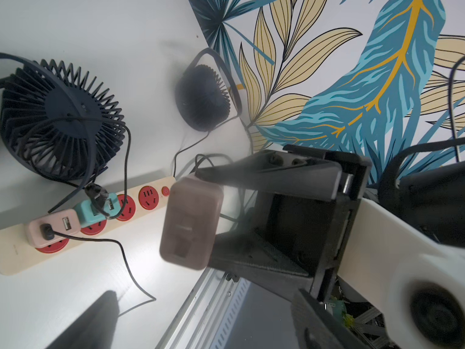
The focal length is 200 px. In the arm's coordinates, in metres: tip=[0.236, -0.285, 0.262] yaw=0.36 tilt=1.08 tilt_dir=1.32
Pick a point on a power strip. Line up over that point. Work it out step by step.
Power strip: pixel (16, 256)
Spot straight below the gripper: (60, 273)
Error right in the image ≈ -0.049 m
Error up in the image ≈ 0.017 m
Image right, in the arm's axes = (cos(yaw), sin(yaw)) = (cos(0.36), sin(0.36)) = (0.936, 0.352)
Image up, in the arm's axes = (-sin(yaw), cos(yaw)) = (-0.352, 0.936)
Move = error right · image right + error up · image up = -0.049 · (0.936, 0.352) + 0.017 · (-0.352, 0.936) = (-0.052, -0.001) m
Goal = tip + move = (0.236, -0.285) + (-0.052, -0.001) = (0.184, -0.286) m
Distance to move = √((-0.052)² + (-0.001)²) = 0.052 m
Lined up already (within 0.02 m)? 0.052 ≥ 0.02, so no
